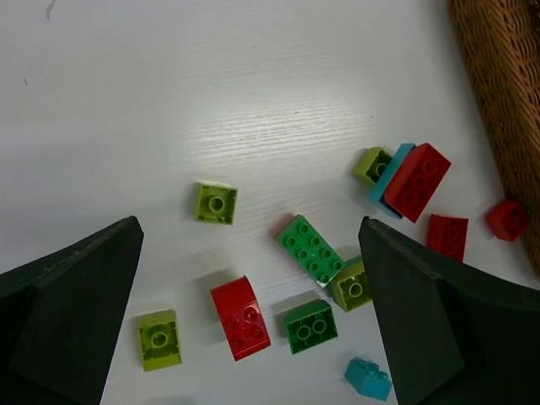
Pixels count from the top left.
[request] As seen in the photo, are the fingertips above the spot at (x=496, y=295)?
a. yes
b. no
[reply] a
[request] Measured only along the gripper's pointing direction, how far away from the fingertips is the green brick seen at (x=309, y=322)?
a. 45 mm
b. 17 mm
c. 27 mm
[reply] a
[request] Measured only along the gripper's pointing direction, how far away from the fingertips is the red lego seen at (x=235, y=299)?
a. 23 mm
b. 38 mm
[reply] b
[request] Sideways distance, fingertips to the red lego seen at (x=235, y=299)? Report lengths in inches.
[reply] 0.7 in left
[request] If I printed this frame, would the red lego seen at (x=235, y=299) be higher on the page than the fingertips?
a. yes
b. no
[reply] b
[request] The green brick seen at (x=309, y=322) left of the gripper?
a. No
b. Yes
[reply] a
